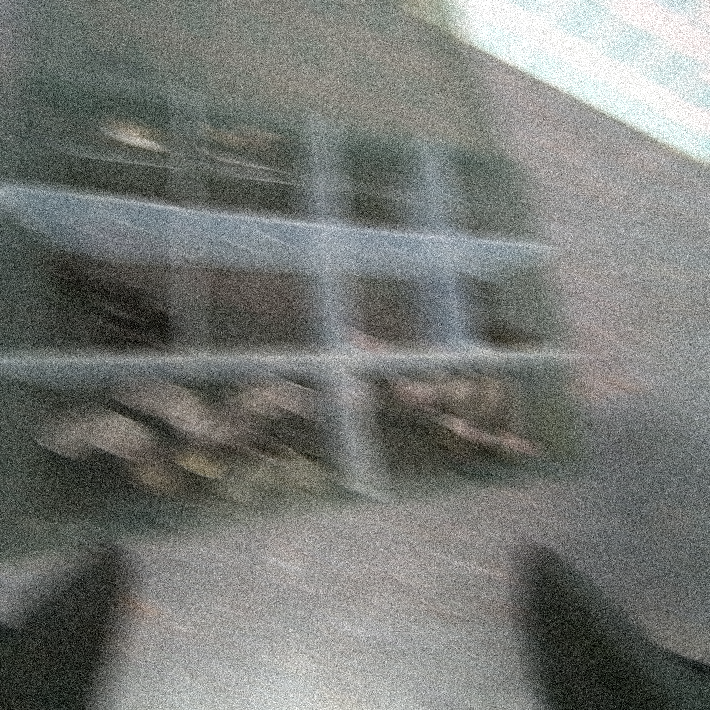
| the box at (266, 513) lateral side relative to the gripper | Left. |
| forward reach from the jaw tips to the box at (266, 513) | 5.9 centimeters. |
